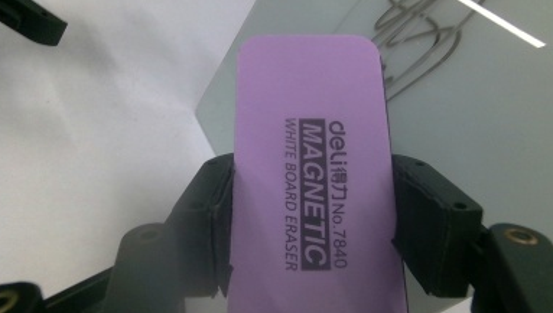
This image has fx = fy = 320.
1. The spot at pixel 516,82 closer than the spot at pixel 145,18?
yep
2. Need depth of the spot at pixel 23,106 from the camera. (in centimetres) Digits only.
23.7
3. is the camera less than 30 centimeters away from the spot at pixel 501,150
yep
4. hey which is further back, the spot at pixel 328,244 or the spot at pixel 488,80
spot at pixel 488,80
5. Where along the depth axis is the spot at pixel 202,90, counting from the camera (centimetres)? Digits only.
29.8
